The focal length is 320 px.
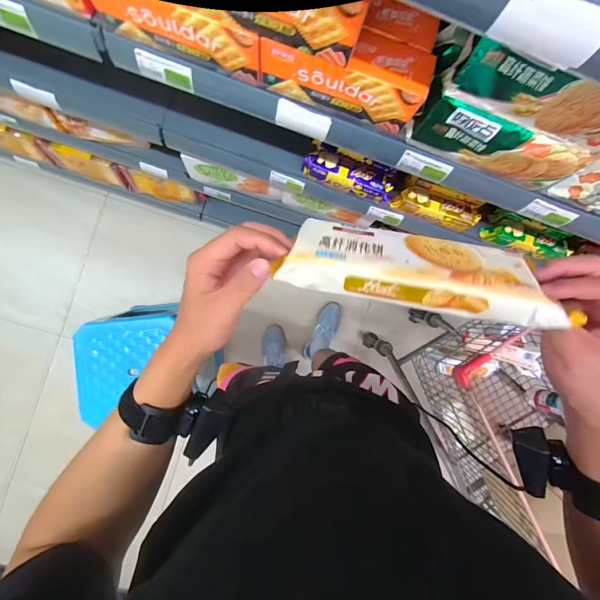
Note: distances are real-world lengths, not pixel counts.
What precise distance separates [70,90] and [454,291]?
2.807ft

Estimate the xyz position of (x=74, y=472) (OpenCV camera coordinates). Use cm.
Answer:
(-19.6, 15.1, 28.0)

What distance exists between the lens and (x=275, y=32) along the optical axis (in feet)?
1.18

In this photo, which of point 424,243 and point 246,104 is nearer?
point 424,243

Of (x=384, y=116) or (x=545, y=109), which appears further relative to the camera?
(x=384, y=116)

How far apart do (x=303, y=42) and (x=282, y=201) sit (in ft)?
1.75

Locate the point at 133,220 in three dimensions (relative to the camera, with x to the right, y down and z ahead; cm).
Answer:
(-68.0, -32.5, 131.5)

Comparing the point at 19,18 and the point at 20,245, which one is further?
the point at 20,245

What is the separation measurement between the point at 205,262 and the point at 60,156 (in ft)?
3.59

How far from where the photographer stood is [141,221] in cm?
133.4

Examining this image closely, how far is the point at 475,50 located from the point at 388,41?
108 millimetres

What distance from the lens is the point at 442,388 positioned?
889 millimetres

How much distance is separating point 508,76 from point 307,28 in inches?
8.94

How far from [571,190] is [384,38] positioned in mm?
347

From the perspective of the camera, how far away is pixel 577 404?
10.65 inches

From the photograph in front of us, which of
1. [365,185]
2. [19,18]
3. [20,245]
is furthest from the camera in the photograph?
[20,245]

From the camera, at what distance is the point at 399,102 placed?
0.42 metres

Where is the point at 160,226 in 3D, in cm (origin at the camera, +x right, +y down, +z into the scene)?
(-59.8, -31.7, 138.1)

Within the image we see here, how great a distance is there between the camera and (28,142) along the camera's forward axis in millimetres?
982

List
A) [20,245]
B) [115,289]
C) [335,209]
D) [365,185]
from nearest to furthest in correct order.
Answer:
[365,185] < [335,209] < [115,289] < [20,245]

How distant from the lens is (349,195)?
2.371 ft

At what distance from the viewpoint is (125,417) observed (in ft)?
0.92

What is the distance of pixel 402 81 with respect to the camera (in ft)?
1.29
